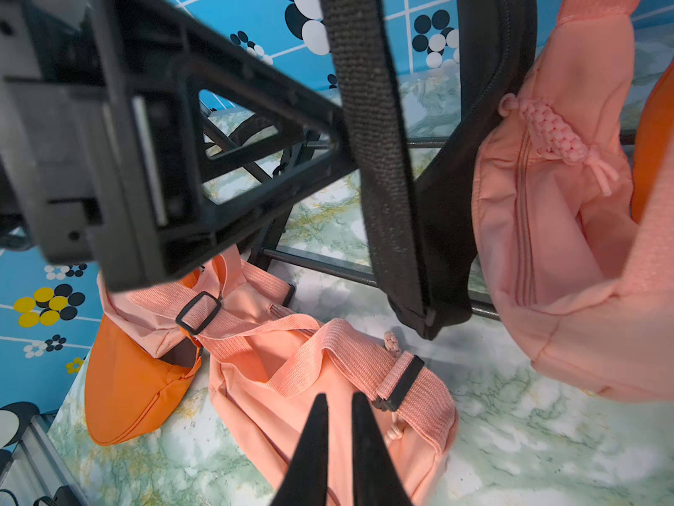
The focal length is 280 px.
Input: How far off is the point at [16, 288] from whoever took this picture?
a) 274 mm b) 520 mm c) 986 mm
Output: b
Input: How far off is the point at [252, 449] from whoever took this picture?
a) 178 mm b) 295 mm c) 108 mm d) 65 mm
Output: b
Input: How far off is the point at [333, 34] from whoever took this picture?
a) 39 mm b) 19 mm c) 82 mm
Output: c
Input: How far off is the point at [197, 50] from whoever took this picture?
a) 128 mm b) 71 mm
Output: b
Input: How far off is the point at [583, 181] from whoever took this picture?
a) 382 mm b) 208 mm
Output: b
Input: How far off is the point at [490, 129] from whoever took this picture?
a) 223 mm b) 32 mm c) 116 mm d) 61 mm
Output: a
